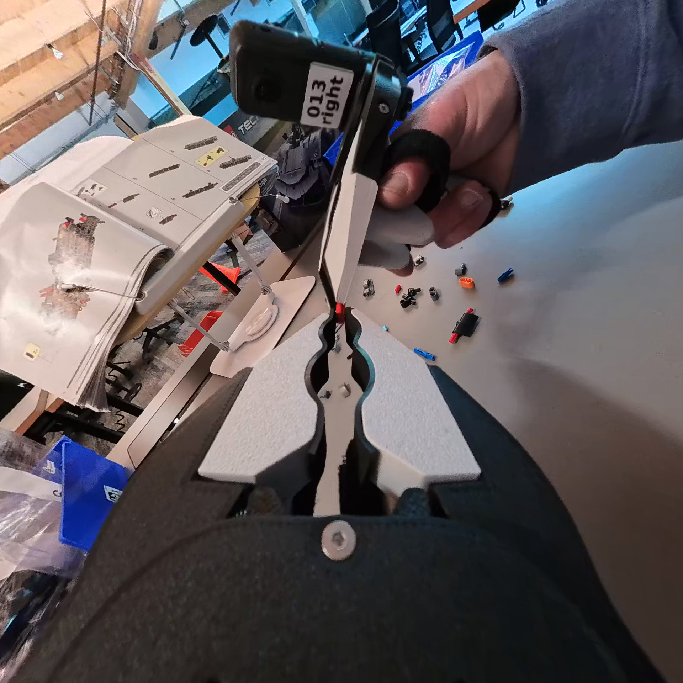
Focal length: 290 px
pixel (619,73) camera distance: 15.9 centimetres
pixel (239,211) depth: 43.3 centimetres
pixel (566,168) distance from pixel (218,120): 585.7 centimetres
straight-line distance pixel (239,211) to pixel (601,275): 44.1 centimetres
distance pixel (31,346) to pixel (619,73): 57.7 centimetres
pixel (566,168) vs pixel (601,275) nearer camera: Pixel (566,168)
